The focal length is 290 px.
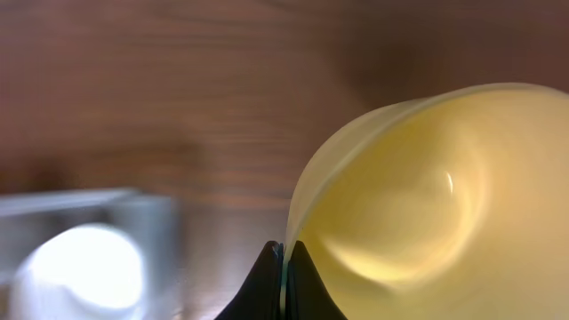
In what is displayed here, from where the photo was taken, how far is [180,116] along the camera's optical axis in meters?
0.351

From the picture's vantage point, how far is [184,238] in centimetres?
33.9

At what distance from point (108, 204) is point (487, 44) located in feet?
1.607

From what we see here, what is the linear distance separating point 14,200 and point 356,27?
0.473 m

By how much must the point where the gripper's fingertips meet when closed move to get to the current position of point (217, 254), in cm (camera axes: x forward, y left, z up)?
(24.0, 7.5, -7.7)

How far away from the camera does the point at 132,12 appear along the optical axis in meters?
0.366

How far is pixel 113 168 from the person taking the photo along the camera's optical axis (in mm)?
352

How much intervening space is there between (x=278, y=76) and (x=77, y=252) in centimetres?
32.2

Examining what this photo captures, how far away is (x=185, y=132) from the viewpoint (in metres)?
0.350

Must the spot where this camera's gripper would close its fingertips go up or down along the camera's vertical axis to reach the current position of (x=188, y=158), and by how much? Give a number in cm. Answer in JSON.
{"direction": "up", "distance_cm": 3.5}

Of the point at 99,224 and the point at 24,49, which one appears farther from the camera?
the point at 24,49

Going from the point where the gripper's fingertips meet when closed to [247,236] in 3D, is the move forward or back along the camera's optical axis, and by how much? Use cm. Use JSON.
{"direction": "forward", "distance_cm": 24.0}

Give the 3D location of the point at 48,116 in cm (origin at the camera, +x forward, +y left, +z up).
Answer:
(36.3, 29.7, 5.4)

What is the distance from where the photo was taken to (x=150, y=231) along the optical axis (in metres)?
0.341

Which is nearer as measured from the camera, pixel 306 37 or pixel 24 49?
pixel 306 37

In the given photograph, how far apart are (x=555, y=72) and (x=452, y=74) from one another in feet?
0.371

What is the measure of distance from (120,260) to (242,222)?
15.3 centimetres

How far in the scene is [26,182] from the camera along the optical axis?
1.174ft

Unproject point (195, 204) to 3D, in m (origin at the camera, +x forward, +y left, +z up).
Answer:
(0.342, 0.103, -0.054)

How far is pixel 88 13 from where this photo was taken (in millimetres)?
371

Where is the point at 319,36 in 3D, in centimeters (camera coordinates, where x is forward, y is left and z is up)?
(34.7, -4.6, 14.8)

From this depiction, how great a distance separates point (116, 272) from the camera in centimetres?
34.0

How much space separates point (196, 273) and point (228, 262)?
40 mm

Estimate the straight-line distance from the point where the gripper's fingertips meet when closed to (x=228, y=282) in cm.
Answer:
26.7
